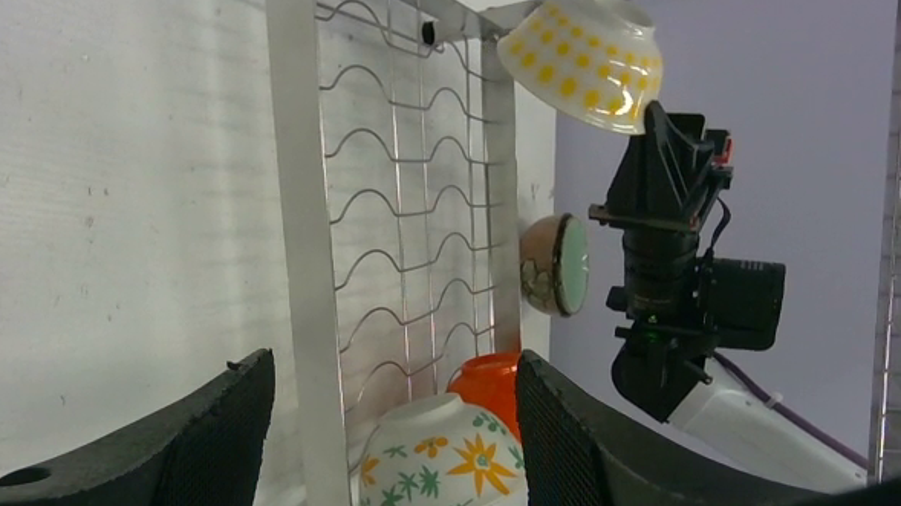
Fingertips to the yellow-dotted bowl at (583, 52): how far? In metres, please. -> 0.294
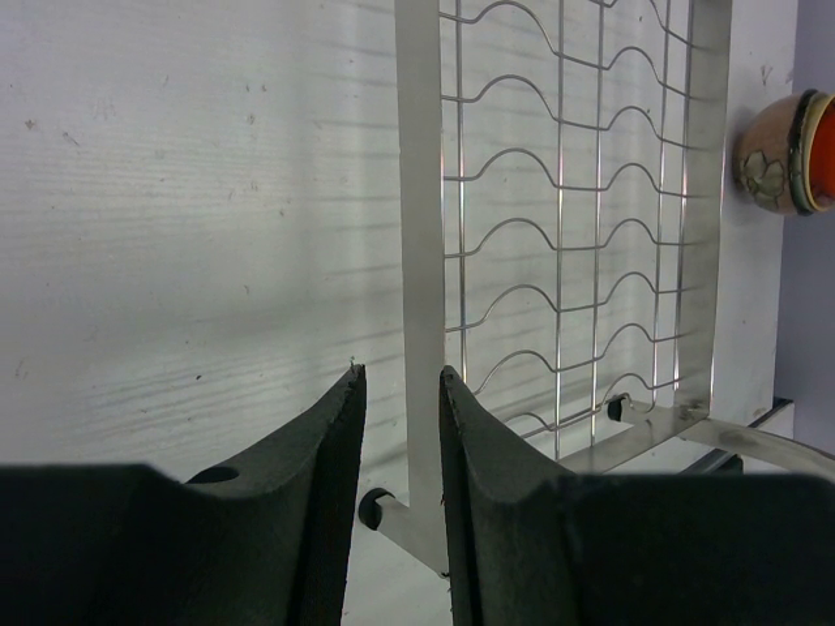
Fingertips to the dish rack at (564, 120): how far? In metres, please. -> 0.300
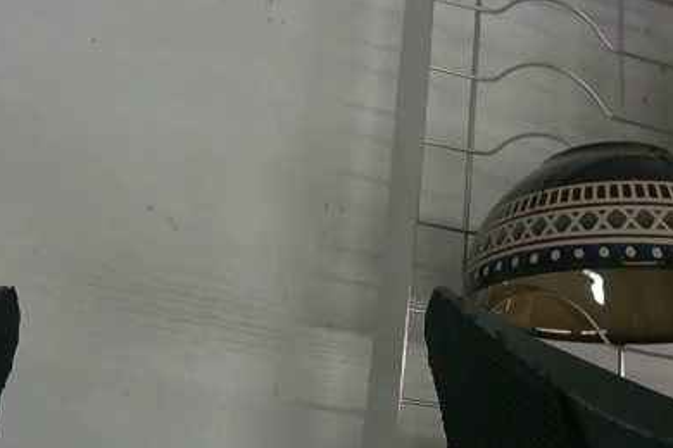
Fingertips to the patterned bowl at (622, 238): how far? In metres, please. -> 0.144
